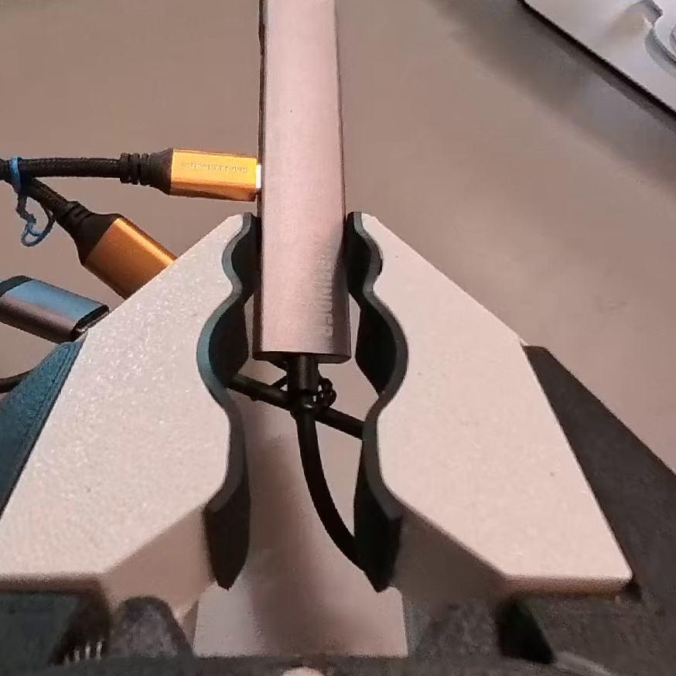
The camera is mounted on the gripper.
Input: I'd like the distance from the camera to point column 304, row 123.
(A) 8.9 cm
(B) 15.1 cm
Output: (B) 15.1 cm
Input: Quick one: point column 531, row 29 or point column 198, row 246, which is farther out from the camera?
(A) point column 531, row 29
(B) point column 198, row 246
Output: (A) point column 531, row 29
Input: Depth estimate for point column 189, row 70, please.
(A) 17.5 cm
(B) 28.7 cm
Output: (B) 28.7 cm
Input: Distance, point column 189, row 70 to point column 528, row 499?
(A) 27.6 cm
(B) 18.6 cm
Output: (A) 27.6 cm
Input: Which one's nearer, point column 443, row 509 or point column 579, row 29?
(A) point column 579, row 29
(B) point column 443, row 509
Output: (B) point column 443, row 509
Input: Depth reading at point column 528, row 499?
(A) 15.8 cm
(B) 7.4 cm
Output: (B) 7.4 cm
